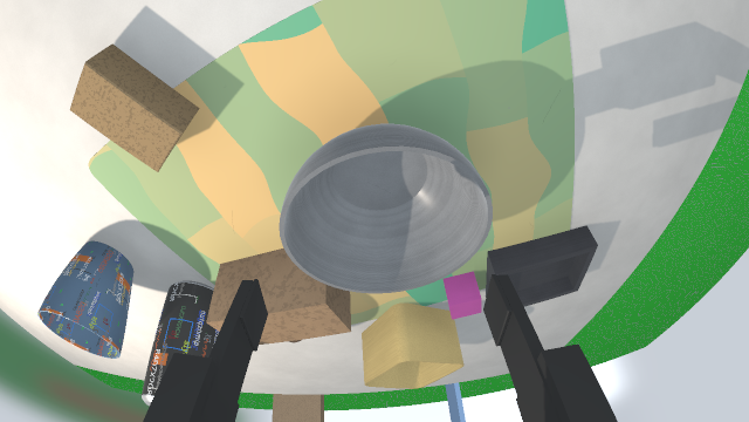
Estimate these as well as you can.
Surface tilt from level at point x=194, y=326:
90 degrees
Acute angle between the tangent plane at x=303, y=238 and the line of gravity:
14 degrees
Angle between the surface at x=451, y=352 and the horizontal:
90 degrees
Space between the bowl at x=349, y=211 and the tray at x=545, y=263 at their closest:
3.0in
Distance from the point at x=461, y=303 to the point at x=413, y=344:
2.4in
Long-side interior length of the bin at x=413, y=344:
3.4in
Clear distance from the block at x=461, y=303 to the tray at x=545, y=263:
0.5in
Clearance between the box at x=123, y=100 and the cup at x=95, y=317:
5.8in
